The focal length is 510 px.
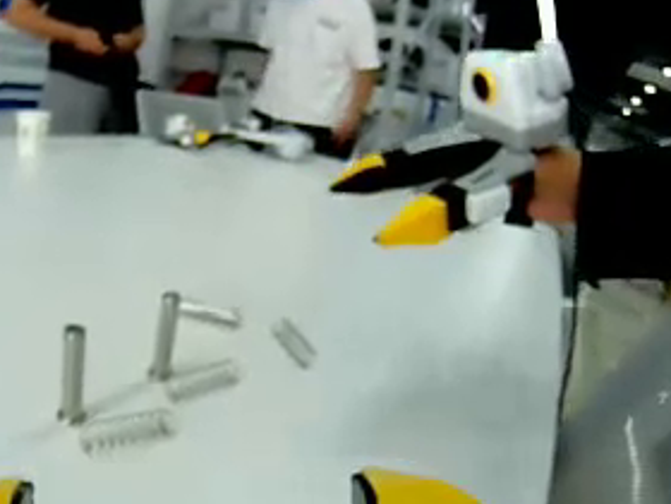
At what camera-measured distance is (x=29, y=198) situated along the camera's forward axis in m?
0.586

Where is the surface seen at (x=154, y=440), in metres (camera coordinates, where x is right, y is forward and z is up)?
(-0.093, 0.250, -0.104)

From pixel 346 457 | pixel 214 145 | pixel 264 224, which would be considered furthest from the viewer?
pixel 214 145

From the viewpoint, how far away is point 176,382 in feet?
1.001

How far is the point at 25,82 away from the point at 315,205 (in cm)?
194.1

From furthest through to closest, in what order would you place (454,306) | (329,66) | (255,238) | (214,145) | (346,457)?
(329,66), (214,145), (255,238), (454,306), (346,457)

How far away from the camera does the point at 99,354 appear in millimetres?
309

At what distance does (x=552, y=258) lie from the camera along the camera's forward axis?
3.446ft

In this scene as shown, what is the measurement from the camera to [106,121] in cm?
153.0

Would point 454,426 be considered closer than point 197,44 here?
Yes

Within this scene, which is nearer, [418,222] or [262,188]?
[418,222]

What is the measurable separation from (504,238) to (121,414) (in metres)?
0.996

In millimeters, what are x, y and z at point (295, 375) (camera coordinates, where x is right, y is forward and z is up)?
(-26, 358, -88)

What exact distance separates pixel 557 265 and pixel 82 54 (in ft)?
4.763

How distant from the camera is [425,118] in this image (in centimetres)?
326.5

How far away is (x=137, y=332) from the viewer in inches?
13.84

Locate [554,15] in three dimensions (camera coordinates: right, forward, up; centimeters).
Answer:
(230.7, 429.3, 219.6)

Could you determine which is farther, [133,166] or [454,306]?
[133,166]

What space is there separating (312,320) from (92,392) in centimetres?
22.5

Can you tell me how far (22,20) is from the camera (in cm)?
124.3

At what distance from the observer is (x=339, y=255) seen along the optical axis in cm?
67.6

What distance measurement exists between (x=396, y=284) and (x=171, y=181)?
478 mm

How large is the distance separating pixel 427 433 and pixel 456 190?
0.160 metres
